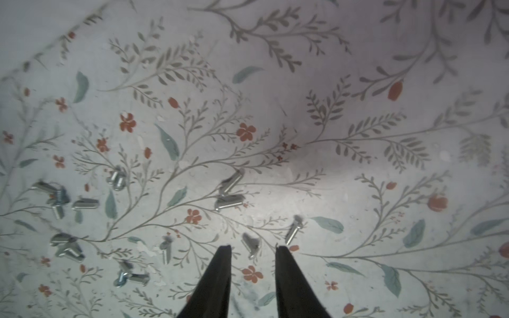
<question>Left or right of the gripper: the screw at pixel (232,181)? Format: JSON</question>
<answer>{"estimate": "left"}</answer>
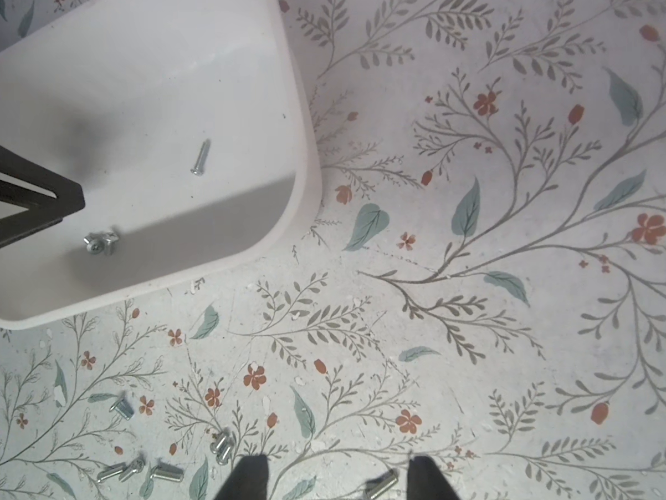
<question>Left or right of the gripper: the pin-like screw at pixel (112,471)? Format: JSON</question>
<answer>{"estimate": "left"}</answer>
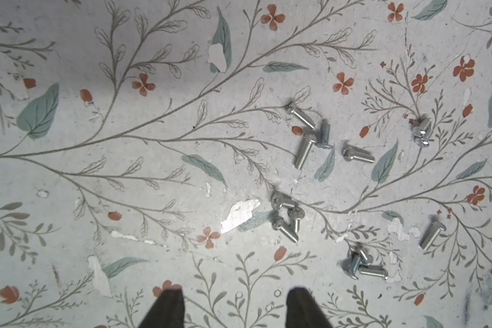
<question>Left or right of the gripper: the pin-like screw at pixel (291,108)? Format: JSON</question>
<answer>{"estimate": "right"}</answer>
